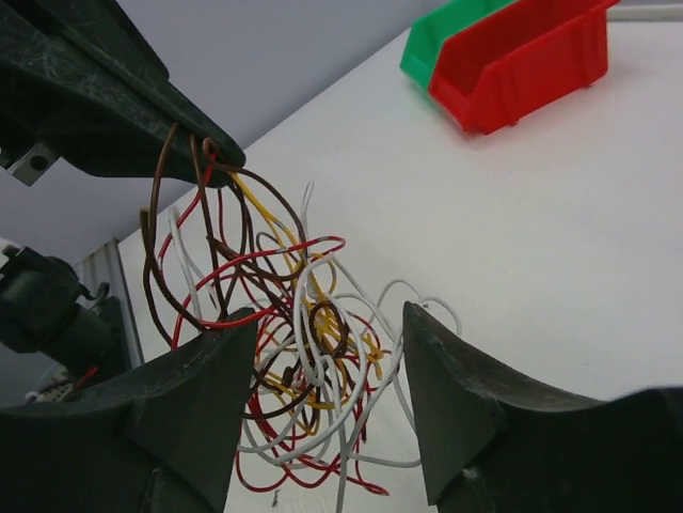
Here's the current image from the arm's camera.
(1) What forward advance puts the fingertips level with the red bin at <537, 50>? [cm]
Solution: About 34.6 cm.
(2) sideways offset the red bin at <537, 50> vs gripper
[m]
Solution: For the red bin at <537, 50>: 0.200 m to the right.
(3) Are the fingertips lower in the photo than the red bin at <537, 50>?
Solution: Yes.
